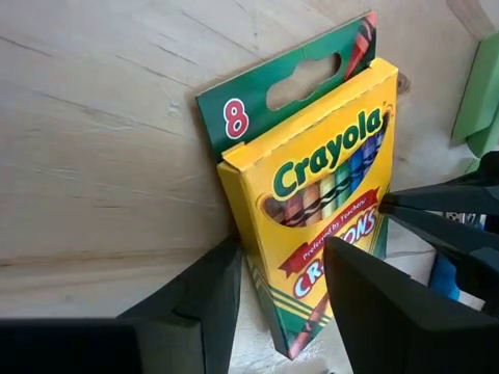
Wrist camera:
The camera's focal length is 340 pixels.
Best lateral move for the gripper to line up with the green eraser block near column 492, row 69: right.
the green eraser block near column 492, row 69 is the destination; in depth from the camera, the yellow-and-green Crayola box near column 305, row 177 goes farther
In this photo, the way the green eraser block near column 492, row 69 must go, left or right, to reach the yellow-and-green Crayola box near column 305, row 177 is left.
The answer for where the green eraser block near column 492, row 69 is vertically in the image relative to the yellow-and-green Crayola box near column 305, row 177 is up.
